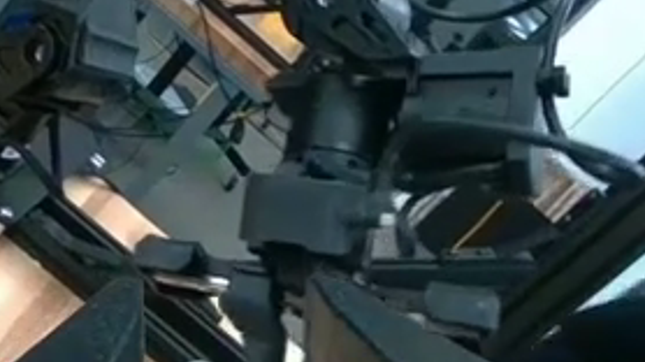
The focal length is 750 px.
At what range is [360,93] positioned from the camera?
0.418m

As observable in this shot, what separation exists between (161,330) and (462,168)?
0.271 m

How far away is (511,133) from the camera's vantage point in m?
0.389

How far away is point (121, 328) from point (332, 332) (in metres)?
0.027

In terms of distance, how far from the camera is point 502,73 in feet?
1.339

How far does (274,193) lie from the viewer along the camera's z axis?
35.2cm

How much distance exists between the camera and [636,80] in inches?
162.26

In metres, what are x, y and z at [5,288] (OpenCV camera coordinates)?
(-0.215, 0.074, 0.483)

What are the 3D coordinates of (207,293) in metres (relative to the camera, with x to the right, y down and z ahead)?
(-0.064, 0.062, 0.409)

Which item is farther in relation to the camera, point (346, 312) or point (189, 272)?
point (189, 272)

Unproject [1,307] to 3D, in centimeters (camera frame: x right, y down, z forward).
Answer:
(-21.1, 8.4, 46.4)

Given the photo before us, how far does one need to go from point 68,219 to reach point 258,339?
0.844 feet

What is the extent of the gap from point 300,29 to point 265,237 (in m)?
0.129

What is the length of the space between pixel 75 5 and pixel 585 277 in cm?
37.5

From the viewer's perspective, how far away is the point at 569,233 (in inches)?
20.45

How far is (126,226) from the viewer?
0.669 metres

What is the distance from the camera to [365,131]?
0.412 metres

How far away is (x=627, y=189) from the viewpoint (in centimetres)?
50.8

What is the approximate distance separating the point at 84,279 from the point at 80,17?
193 mm
